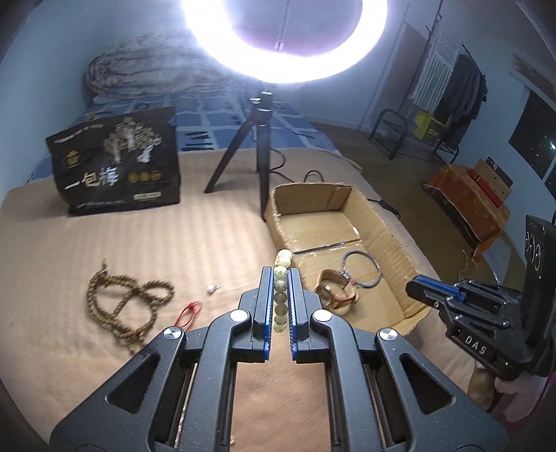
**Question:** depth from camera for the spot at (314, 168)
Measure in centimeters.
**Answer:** Close to 51.6 centimeters.

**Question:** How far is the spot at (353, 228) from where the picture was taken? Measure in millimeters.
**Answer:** Approximately 384 millimeters.

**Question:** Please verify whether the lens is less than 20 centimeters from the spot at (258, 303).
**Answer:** yes

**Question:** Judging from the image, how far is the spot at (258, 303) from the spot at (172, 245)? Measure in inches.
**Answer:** Estimated: 9.6 inches.

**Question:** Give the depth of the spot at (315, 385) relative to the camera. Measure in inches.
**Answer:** The depth is 7.7 inches.

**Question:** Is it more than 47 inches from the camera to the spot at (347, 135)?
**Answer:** yes

